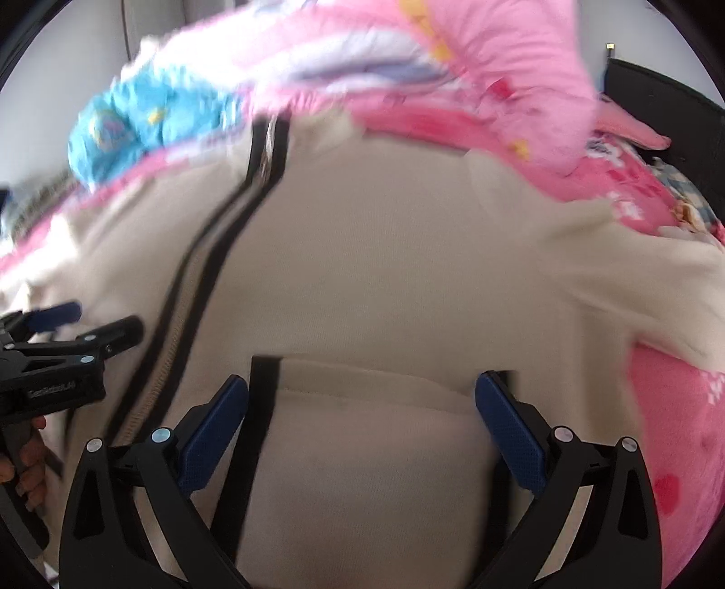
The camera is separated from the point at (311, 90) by 17in.
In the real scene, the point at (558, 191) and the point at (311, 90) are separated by 19in, point to point.
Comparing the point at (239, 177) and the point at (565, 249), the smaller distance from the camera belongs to the point at (565, 249).
